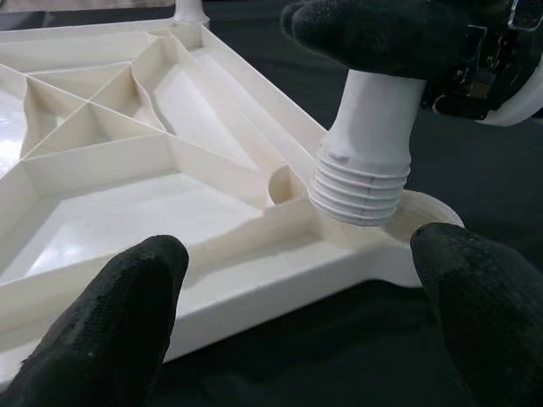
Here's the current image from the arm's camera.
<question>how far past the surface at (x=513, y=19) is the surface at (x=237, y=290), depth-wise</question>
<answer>5.8 cm</answer>
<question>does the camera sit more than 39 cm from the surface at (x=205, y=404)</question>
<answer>no</answer>
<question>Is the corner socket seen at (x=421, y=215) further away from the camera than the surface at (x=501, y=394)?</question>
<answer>yes</answer>
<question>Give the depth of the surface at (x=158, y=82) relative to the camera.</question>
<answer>41.1 cm</answer>
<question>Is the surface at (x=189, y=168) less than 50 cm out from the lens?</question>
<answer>yes</answer>
